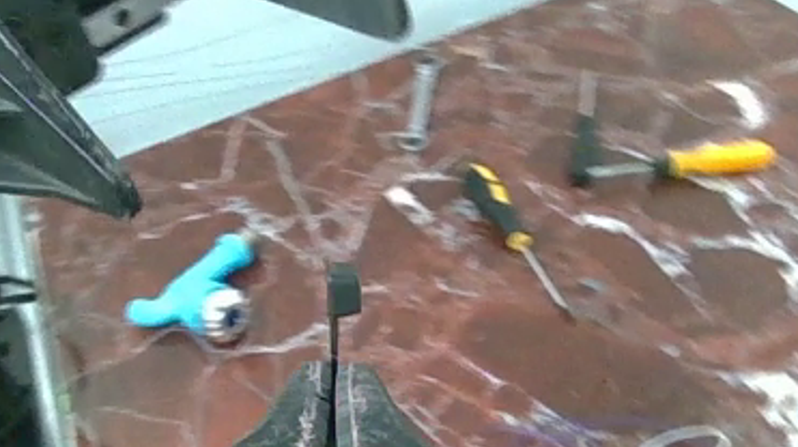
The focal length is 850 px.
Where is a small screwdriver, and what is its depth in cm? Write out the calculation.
Position in the image: (734, 157)
Opposite edges: (589, 173), (775, 153)
Apparent size = √((775 - 589)² + (173 - 153)²) = 187 px
Physical size ≈ 13.4 cm
Depth = focal length · physical size / apparent size = 850 · 13.4 / 187 = 60.9 cm
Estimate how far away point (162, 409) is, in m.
0.56
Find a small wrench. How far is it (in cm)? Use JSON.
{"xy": [429, 63], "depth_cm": 78.2}
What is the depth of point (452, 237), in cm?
62.8
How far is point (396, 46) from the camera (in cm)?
84.1
